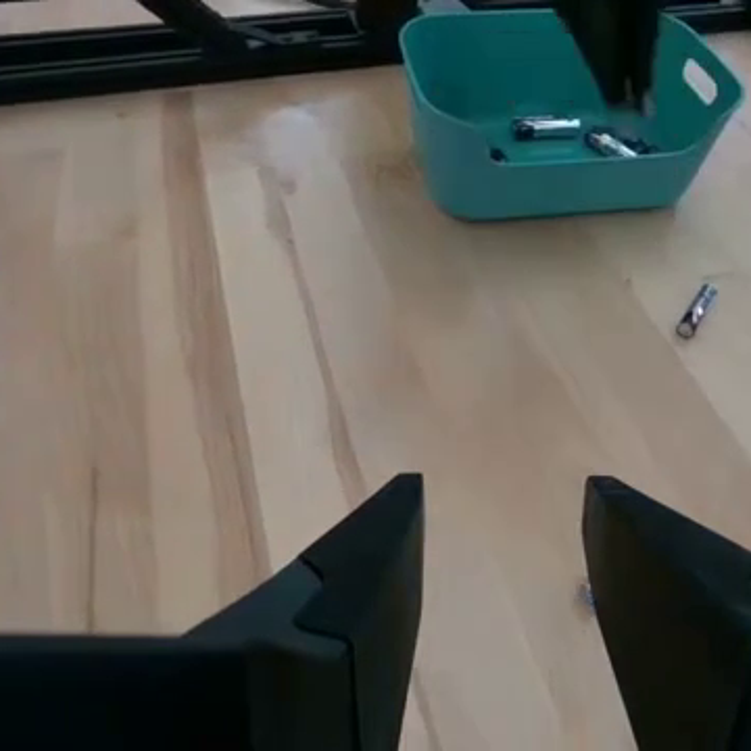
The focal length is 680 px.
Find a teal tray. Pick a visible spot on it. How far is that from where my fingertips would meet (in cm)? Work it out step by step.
Where the fingertips would meet: at (511, 495), depth ~ 10.9 cm
Teal tray: at (493, 61), depth ~ 48.9 cm
Ahead = object depth - fingertip depth = 48.9 - 10.9 = 38.0 cm
Right of the fingertips ~ 2.4 cm
Down from the fingertips ~ -25.0 cm
Distance = sqrt(ahead**2 + right**2 + down**2) = sqrt(38.0**2 + 2.4**2 + (-25.0)**2) = 45.5 cm
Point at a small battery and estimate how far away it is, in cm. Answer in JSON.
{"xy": [706, 295], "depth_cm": 40.3}
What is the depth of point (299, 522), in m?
0.299
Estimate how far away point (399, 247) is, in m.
0.422
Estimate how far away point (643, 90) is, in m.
0.340
